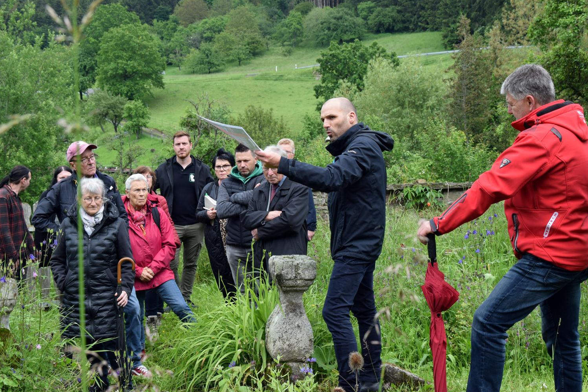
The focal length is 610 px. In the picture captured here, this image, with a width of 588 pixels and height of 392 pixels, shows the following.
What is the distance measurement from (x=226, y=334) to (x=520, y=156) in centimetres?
304

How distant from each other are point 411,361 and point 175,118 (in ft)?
166

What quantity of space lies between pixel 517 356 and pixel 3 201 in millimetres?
5372

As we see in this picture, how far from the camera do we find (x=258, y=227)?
600cm

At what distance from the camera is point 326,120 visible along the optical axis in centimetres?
439

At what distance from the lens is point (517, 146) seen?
10.3ft

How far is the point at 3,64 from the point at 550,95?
19234 millimetres

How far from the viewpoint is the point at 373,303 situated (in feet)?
14.9

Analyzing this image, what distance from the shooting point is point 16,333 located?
13.7 feet

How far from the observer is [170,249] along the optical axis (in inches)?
240

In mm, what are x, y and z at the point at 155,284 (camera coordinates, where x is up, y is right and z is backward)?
(-880, -1381, -5981)

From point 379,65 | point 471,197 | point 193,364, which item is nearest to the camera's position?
point 471,197

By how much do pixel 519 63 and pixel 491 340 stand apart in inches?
1409

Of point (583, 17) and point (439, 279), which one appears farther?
point (583, 17)

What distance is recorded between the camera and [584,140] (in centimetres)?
322

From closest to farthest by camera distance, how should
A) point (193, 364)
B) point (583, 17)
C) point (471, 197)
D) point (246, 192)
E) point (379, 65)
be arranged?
point (471, 197)
point (193, 364)
point (246, 192)
point (583, 17)
point (379, 65)

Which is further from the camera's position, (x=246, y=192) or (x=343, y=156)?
(x=246, y=192)

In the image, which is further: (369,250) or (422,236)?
(369,250)

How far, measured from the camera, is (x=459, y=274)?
6.45 meters

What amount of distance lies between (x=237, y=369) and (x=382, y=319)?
1700mm

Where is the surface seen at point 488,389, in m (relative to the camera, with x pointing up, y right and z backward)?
(-1.03, 1.03, -3.24)

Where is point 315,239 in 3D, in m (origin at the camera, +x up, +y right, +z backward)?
(-0.60, 0.29, -8.36)

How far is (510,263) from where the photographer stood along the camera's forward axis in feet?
23.0
